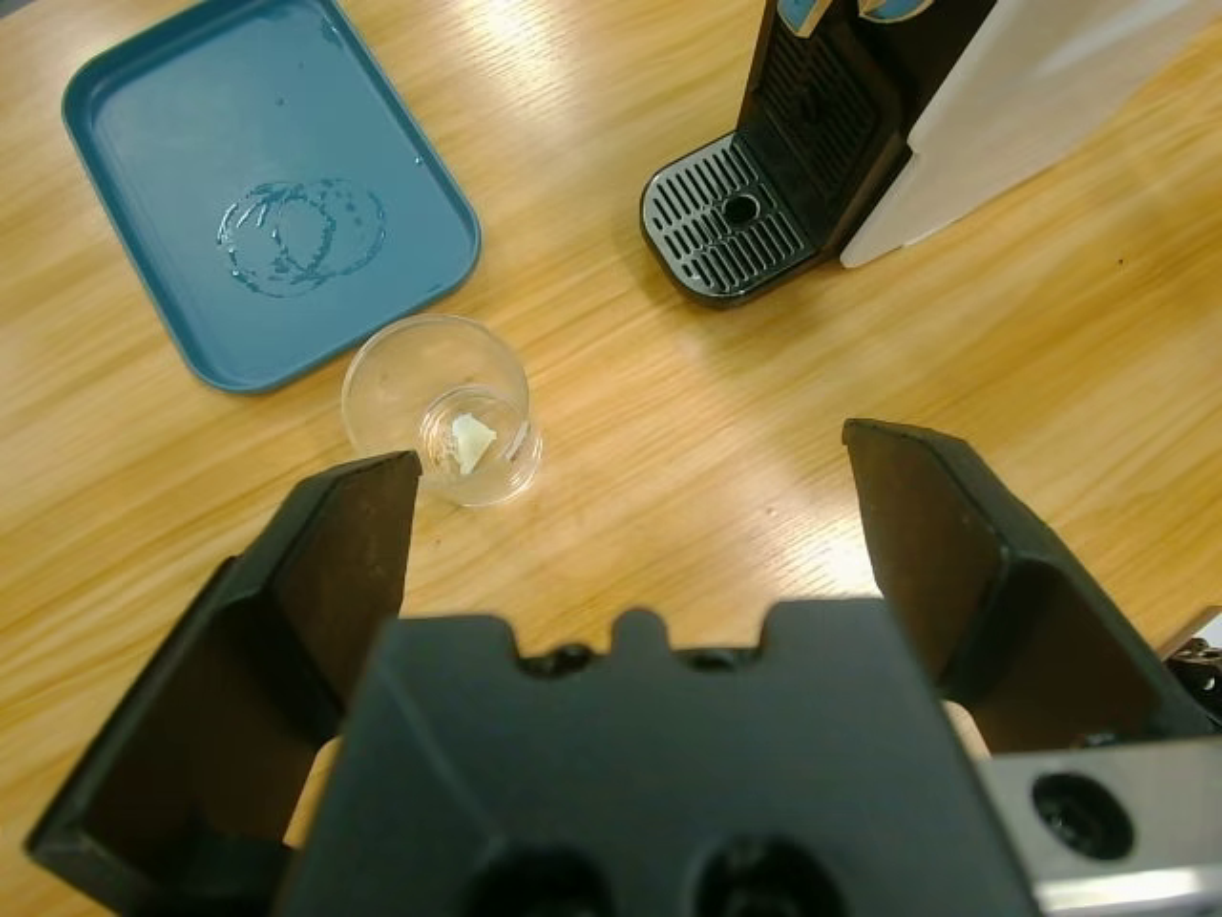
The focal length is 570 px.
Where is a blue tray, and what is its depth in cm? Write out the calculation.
Position in the image: (287, 211)
Edge pixels: (129, 253), (401, 104)
Size in the image = √((401 - 129)² + (253 - 104)²) = 310 px
Actual size ≈ 17.1 cm
Depth = focal length × actual size / size in the image = 570 × 17.1 / 310 = 31.4 cm
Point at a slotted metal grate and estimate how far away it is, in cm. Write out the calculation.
Position in the image: (718, 228)
Edge pixels: (677, 163), (759, 285)
Size in the image = √((759 - 677)² + (285 - 163)²) = 147 px
Actual size ≈ 8.1 cm
Depth = focal length × actual size / size in the image = 570 × 8.1 / 147 = 31.4 cm
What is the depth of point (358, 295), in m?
0.312
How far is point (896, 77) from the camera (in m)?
0.207
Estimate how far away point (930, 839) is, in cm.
4.0
